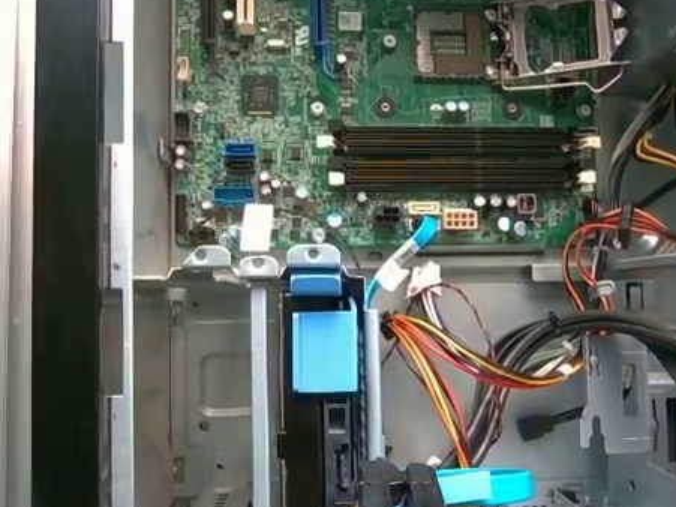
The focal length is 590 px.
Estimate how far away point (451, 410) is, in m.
0.280
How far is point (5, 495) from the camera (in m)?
0.334
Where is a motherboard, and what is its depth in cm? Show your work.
Position in the image: (376, 42)
Edge pixels: (174, 72), (591, 72)
Size in the image = 591 - 174 = 417 px
Real size ≈ 23.7 cm
Distance = focal length · real size / size in the image = 590 · 23.7 / 417 = 33.5 cm
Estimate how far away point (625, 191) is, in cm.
36.1
